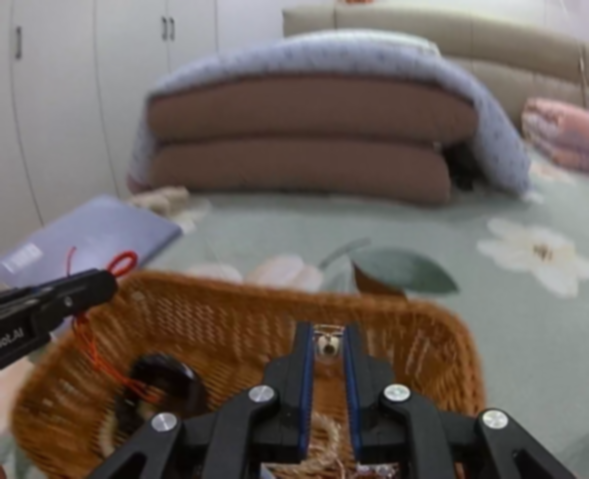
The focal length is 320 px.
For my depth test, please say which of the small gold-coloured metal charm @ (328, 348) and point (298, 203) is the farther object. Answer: point (298, 203)
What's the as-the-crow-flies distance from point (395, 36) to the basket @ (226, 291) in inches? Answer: 43.3
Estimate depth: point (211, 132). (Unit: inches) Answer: 22.5
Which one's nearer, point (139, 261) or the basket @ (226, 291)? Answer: basket @ (226, 291)
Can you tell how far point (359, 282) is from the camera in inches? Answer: 13.2
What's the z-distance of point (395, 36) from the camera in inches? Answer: 36.3
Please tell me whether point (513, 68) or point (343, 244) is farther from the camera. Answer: point (513, 68)
